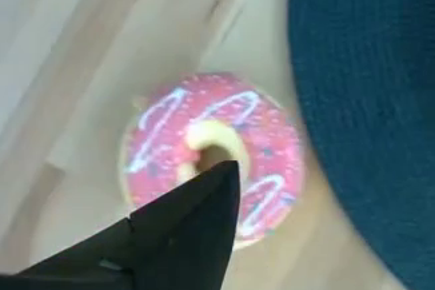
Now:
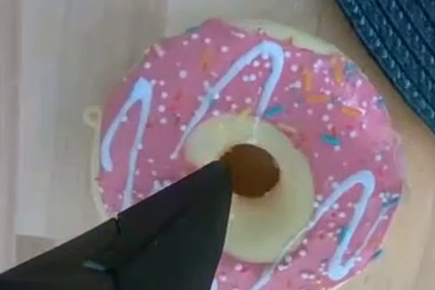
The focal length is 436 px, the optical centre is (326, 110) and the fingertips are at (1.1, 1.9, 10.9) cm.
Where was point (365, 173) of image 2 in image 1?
[279, 176]
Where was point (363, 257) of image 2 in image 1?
[261, 226]
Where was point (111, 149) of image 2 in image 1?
[147, 118]
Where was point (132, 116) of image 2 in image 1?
[167, 105]
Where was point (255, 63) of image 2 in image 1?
[241, 99]
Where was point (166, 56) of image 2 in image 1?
[197, 81]
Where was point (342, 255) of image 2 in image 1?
[251, 220]
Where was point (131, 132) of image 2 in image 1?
[162, 113]
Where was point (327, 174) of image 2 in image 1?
[258, 170]
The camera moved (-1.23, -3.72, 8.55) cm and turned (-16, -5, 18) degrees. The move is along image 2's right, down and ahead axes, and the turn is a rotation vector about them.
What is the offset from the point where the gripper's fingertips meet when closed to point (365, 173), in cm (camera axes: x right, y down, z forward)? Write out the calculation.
Match in image 1: (279, 176)
Lens distortion: small
Without the rotation = (279, 176) rotated by (16, 5, -18) degrees = (320, 61)
Shift in y = 61 − 173 = -112 px
Pixels from centre = 61 − 110 = -49 px
Depth = (focal length × move down − pixels from centre × move ahead) ÷ shift = (436 × (-3.72) − (-49) × 8.55) ÷ (-112) = (-1621.92 − (-418.95)) ÷ (-112) = -1202.97 ÷ (-112) = 10.7 cm
Right of the camera = (x − centre x) × depth ÷ focal length = (365 − 326) × 10.7 ÷ 436 = 1.0 cm
Down from the camera = (y − centre y) × depth ÷ focal length = (173 − 110) × 10.7 ÷ 436 = 1.5 cm
From the fingertips = (right, down, depth) − fingertips = (1.0, 1.5, 10.7) − (1.1, 1.9, 10.9) = (-0.1, -0.4, -0.2) cm
Between the fingers? yes
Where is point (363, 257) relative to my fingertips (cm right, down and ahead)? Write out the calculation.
Match in image 1: (261, 226)
Lens distortion: small
Without the rotation = (261, 226) rotated by (16, 5, -18) degrees = (319, 111)
Shift in y = 111 − 257 = -146 px
Pixels from centre = 111 − 110 = 1 px
Depth = (focal length × move down − pixels from centre × move ahead) ÷ shift = (436 × (-3.72) − 1 × 8.55) ÷ (-146) = (-1621.92 − 8.55) ÷ (-146) = -1630.47 ÷ (-146) = 11.2 cm
Right of the camera = (x − centre x) × depth ÷ focal length = (363 − 326) × 11.2 ÷ 436 = 1.0 cm
Down from the camera = (y − centre y) × depth ÷ focal length = (257 − 110) × 11.2 ÷ 436 = 3.8 cm
From the fingertips = (right, down, depth) − fingertips = (1.0, 3.8, 11.2) − (1.1, 1.9, 10.9) = (-0.1, 1.9, 0.3) cm
Between the fingers? no
